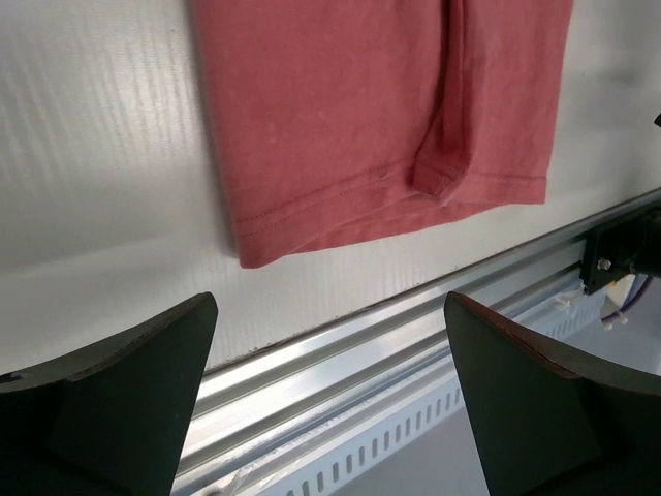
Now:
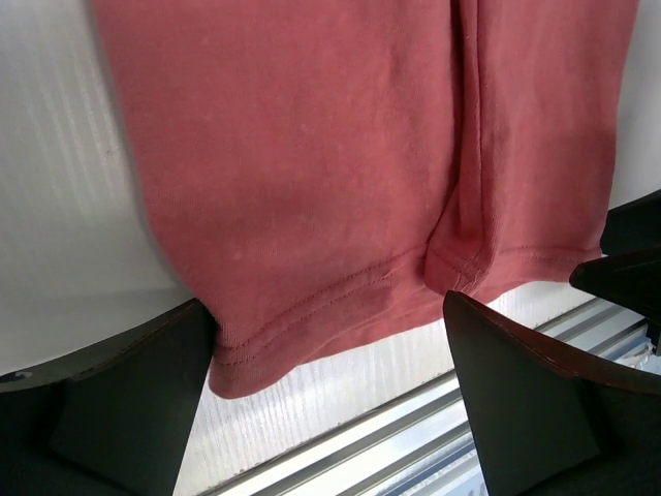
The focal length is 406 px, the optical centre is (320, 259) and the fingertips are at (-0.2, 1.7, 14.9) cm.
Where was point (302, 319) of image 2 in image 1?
[317, 203]
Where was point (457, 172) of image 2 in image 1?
[441, 93]
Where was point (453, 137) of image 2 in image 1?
[440, 62]
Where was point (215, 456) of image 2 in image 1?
[235, 328]
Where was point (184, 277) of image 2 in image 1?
[227, 151]
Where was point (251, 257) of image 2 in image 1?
[282, 141]
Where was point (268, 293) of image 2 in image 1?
[291, 176]
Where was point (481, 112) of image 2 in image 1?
[464, 39]
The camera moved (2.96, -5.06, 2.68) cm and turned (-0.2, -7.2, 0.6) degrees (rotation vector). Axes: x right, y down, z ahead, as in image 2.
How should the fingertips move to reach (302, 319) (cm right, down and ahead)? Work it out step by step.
Match in image 1: (317, 203)
Lens distortion: small
Without the rotation = (317, 203) rotated by (0.2, 7.2, -0.6) degrees = (368, 201)
Shift in y = 201 − 319 = -118 px
Pixels from centre = 201 − 259 = -58 px
Depth = (focal length × move down − pixels from centre × move ahead) / shift = (406 × (-5.06) − (-58) × 2.68) / (-118) = (-2054.36 − (-155.44)) / (-118) = -1898.92 / (-118) = 16.1 cm
Right of the camera = (x − centre x) × depth / focal length = (302 − 320) × 16.1 / 406 = -0.7 cm
Down from the camera = (y − centre y) × depth / focal length = (319 − 259) × 16.1 / 406 = 2.4 cm
Offset = (right, down, depth) − fingertips = (-0.7, 2.4, 16.1) − (-0.2, 1.7, 14.9) = (-0.5, 0.7, 1.2) cm
Between the fingers? maybe
